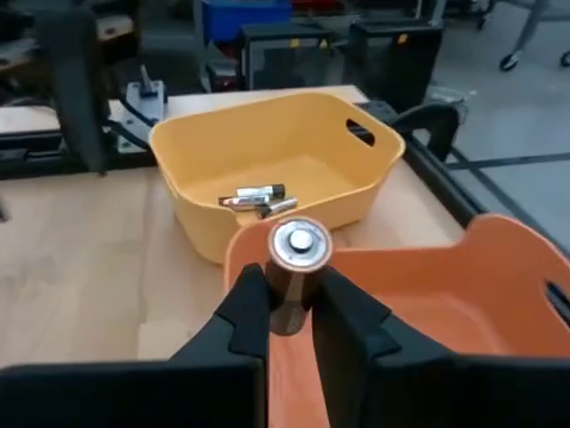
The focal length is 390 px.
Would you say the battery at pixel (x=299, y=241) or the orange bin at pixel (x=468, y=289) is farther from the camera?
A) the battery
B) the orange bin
B
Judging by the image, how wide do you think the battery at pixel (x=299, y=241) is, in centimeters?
1.3 centimeters
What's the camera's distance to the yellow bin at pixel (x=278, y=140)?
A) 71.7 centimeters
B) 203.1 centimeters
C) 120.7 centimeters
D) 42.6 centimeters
D
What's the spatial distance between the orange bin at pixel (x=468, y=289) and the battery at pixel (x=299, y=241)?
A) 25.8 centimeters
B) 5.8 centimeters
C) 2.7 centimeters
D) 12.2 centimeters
A
